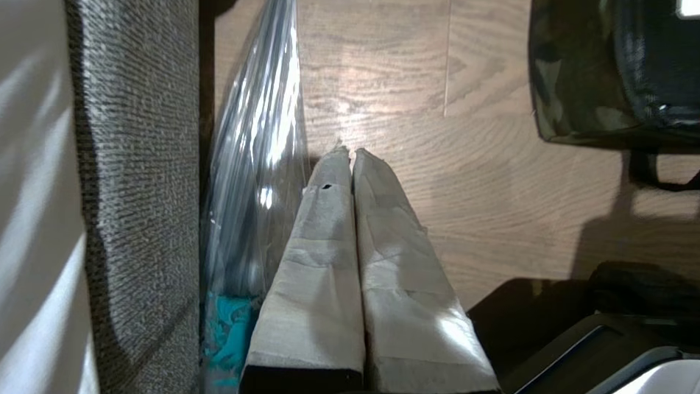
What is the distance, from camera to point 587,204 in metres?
0.59

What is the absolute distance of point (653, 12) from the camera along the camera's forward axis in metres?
0.41

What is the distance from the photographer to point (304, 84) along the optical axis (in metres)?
0.55

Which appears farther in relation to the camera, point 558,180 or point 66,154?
point 558,180

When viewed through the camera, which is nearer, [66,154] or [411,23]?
[66,154]

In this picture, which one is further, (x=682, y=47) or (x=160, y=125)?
(x=682, y=47)

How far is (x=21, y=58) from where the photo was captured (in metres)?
0.18

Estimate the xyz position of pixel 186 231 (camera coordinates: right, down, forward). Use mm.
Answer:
(-140, 30, 399)

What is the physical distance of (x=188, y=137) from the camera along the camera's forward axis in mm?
398

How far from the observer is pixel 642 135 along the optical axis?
461 mm

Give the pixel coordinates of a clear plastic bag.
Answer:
[260,139]

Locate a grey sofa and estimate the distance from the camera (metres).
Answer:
(143, 139), 0.290 metres

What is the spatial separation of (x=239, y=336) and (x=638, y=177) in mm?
477

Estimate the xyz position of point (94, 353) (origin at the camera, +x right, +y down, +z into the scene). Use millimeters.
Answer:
(-129, 79, 232)

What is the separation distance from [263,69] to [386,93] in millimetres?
142

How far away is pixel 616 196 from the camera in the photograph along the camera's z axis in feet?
1.93

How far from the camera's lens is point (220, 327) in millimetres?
489

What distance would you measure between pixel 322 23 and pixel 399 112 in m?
0.14

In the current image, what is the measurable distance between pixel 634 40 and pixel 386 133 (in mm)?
250
